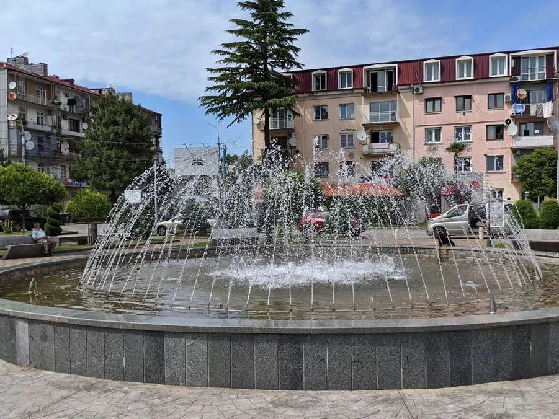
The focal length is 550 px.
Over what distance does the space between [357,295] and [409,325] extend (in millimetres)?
3519

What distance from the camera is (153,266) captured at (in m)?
13.3

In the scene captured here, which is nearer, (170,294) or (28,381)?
(28,381)

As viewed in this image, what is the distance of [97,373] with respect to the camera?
5.35 m

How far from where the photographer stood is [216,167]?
120ft

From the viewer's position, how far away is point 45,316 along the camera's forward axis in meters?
5.53

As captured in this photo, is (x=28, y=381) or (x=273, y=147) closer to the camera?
(x=28, y=381)

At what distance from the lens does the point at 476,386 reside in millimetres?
4855

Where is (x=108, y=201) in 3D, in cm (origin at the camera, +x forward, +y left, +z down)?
(2791, 846, -38)

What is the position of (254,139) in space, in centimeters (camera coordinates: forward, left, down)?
(4830, 219, -614)

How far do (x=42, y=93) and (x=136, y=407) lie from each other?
181 feet

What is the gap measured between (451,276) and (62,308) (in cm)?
722

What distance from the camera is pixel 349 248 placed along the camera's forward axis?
16726 millimetres

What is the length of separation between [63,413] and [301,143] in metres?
43.2

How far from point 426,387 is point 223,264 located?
8562 mm

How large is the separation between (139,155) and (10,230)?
16818 millimetres

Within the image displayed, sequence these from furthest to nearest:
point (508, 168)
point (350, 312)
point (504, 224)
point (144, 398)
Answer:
point (508, 168), point (504, 224), point (350, 312), point (144, 398)

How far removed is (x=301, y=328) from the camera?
4.81 meters

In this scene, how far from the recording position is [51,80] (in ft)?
180

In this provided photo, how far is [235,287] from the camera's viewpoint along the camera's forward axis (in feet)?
30.0

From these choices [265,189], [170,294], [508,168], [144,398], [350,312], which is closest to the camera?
[144,398]

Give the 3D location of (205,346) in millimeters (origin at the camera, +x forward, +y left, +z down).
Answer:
(4997, 659, 1228)

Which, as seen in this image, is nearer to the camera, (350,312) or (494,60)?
(350,312)
